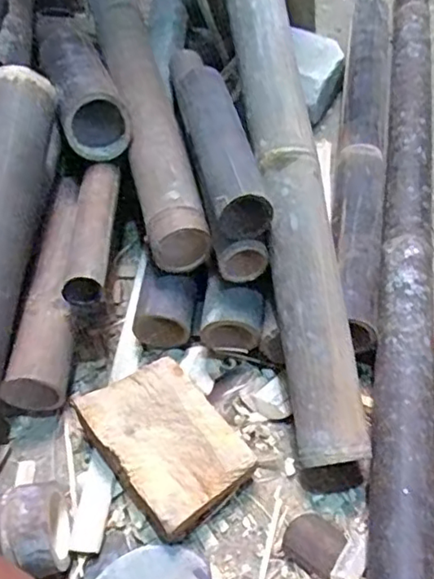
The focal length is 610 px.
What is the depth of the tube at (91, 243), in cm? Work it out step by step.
Opposite edges: (103, 164), (80, 307)
Physical size ≈ 16.3 cm
Apparent size = √((103 - 80)² + (307 - 164)²) = 145 px
Depth = focal length × physical size / apparent size = 610 × 16.3 / 145 = 68.6 cm
